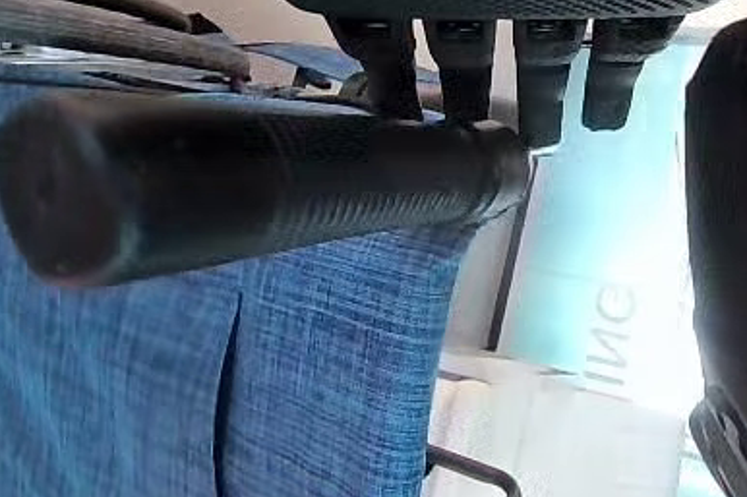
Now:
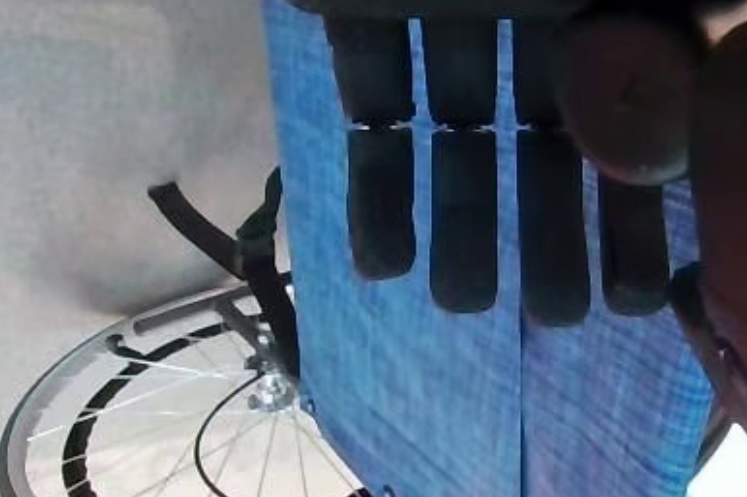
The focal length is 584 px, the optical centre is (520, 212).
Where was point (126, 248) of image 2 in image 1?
out of view
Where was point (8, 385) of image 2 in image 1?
out of view
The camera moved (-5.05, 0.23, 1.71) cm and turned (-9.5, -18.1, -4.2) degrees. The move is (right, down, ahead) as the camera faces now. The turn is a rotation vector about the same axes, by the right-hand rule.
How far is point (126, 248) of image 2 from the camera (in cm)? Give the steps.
In image 1: out of view, so can't triangulate
Estimated depth ~ 73.4 cm
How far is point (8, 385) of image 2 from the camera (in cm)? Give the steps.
In image 1: out of view, so can't triangulate
Estimated depth ~ 67.3 cm
